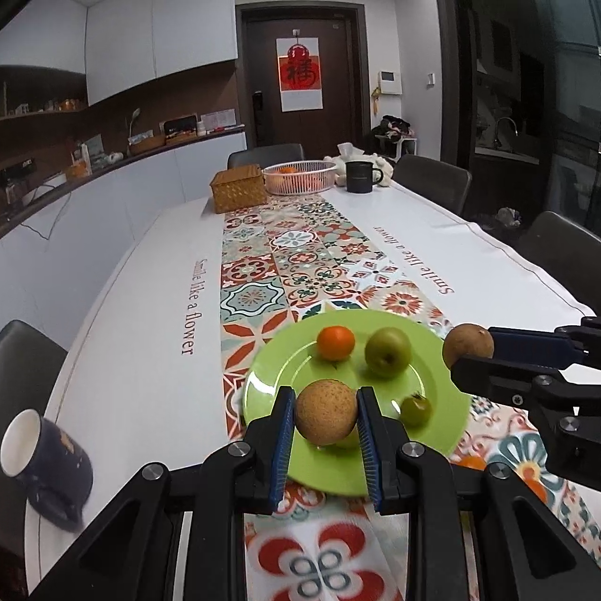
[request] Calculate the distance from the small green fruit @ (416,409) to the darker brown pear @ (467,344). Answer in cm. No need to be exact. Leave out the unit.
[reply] 13
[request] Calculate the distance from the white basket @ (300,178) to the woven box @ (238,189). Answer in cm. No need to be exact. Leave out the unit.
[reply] 19
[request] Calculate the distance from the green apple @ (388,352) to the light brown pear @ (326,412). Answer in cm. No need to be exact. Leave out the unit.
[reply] 17
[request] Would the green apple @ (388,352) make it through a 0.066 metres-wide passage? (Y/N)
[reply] Y
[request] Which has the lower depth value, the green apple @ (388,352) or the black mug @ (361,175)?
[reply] green apple
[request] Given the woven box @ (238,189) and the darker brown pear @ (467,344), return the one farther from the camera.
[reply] woven box
